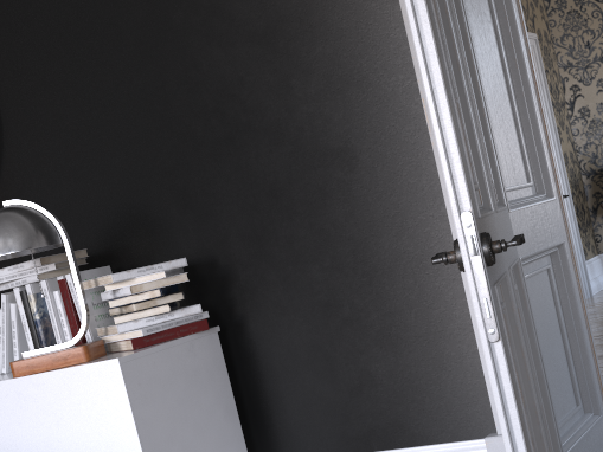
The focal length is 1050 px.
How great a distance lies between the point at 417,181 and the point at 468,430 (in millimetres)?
852

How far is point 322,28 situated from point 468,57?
1.92 ft

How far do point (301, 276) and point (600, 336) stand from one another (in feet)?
13.6

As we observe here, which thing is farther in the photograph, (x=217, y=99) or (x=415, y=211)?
(x=217, y=99)

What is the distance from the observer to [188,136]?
3915mm

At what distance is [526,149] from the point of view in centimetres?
387

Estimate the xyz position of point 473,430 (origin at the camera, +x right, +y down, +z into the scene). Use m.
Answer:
(0.58, 0.69, 3.47)

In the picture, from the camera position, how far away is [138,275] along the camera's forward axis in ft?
12.0

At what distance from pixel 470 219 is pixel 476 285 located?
15 cm

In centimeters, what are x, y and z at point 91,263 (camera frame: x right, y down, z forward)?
(-83, 15, 421)

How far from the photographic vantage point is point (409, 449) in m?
3.59

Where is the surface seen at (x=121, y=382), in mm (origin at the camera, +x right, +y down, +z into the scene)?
(-572, 500, 3345)

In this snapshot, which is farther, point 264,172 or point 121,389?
point 264,172

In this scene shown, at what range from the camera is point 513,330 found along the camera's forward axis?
2.75 metres

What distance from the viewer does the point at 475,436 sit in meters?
3.46

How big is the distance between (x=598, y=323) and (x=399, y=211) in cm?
489

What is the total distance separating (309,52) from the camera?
3.64 metres

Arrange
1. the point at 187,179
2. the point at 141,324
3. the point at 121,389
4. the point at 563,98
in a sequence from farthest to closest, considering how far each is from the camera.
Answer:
the point at 563,98 > the point at 187,179 > the point at 141,324 > the point at 121,389

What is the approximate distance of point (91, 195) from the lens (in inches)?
164

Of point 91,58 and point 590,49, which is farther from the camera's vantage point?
point 590,49

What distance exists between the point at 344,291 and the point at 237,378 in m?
0.58

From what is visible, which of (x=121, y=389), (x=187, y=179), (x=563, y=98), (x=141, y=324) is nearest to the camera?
(x=121, y=389)

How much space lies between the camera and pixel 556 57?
1062 centimetres
